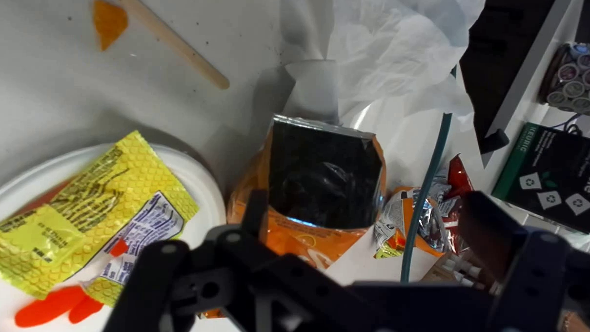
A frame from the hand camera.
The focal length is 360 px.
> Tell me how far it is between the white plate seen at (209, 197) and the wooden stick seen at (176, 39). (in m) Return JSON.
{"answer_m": 0.096}
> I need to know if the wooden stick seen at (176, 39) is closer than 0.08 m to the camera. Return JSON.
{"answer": false}
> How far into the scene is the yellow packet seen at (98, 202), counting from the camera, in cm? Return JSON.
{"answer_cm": 17.7}
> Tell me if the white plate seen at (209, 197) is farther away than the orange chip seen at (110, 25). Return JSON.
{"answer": true}
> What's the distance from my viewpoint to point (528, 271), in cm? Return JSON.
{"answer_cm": 9.2}
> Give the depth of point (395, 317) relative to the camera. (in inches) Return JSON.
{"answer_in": 3.2}
